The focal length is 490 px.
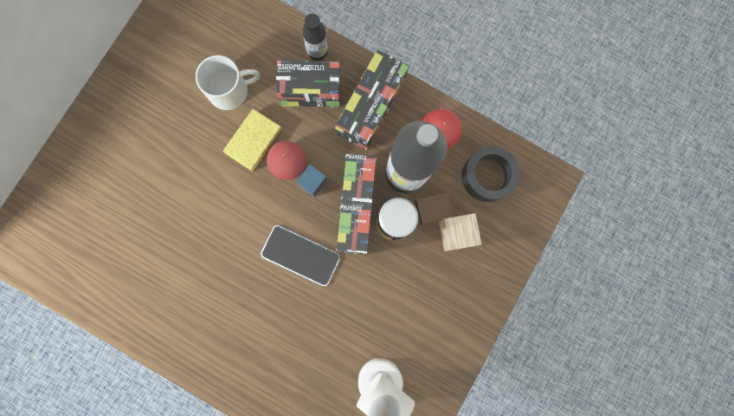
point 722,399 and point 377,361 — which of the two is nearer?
point 377,361

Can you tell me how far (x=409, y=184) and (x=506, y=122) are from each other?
1015 millimetres

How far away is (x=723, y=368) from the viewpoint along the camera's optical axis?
172.2 cm

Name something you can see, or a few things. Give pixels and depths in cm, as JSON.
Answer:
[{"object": "phone", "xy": [300, 256], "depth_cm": 101.1}, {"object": "box", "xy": [371, 100], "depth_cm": 99.2}, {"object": "sponge", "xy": [253, 139], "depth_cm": 101.7}]

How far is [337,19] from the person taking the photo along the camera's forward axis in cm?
183.2

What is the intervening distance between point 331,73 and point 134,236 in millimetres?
523

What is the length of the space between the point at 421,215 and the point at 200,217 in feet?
1.504

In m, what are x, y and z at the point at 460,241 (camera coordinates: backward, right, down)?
(-0.970, 0.183, 0.066)

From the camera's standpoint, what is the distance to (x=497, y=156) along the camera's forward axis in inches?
40.13

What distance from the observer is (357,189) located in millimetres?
942

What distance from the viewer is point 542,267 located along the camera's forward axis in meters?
1.745

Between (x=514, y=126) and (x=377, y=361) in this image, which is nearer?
(x=377, y=361)

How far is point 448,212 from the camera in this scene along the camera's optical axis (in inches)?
39.78

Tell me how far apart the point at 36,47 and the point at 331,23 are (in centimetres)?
112.2

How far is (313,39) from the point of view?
975 mm

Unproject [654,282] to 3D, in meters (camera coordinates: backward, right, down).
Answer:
(-1.751, 1.022, 0.263)

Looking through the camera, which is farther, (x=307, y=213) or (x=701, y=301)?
(x=701, y=301)

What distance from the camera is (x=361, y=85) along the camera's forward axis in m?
0.995
